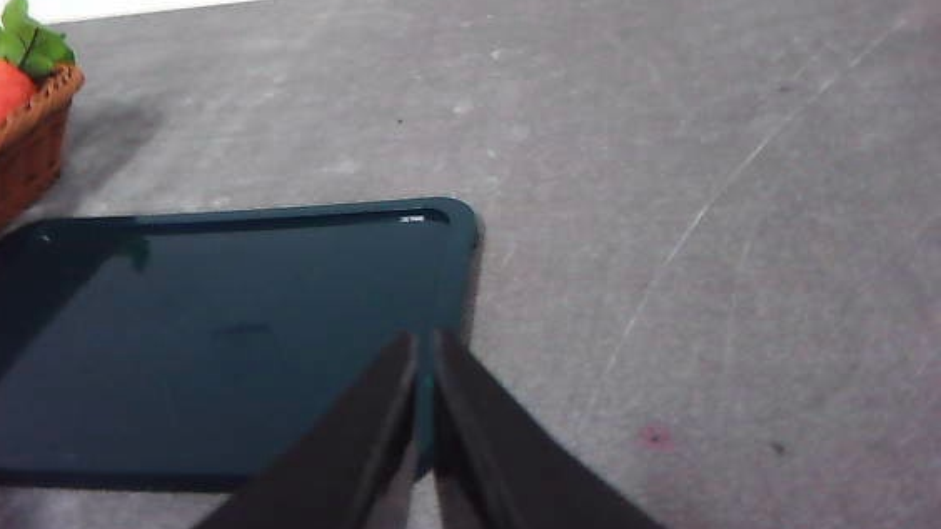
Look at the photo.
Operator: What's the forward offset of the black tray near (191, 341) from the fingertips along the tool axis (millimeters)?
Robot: approx. 174 mm
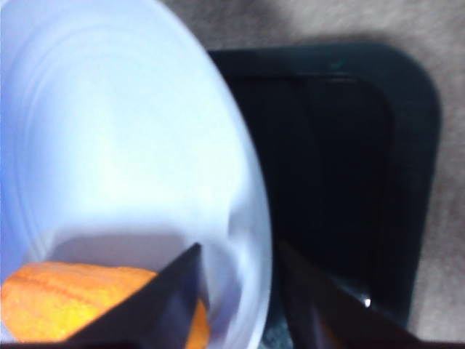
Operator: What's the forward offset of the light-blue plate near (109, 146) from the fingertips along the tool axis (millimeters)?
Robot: approx. 37 mm
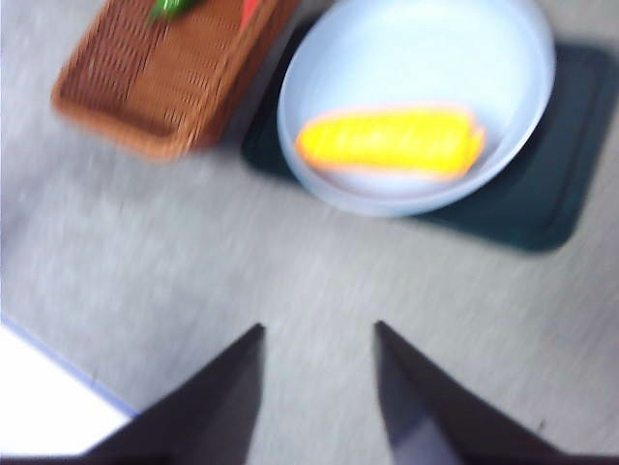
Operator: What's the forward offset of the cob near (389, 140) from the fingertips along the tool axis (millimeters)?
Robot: approx. 193 mm
